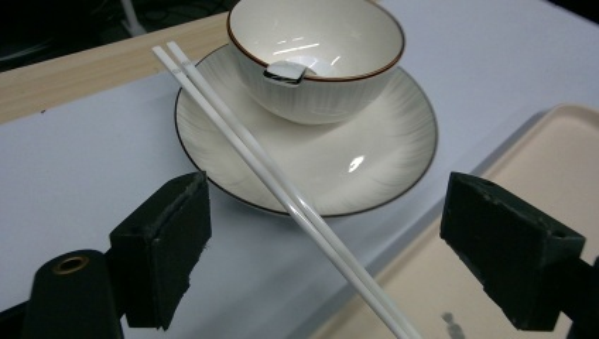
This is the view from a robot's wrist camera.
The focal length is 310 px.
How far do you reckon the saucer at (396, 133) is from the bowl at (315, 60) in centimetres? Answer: roughly 8.3 cm
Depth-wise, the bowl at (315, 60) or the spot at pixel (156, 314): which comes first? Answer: the spot at pixel (156, 314)
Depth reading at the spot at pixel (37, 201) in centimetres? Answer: roughly 18.9 cm
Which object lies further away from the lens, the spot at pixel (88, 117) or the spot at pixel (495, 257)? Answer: the spot at pixel (88, 117)
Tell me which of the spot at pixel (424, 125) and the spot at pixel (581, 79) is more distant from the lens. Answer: the spot at pixel (581, 79)
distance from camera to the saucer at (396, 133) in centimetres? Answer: roughly 23.4 cm
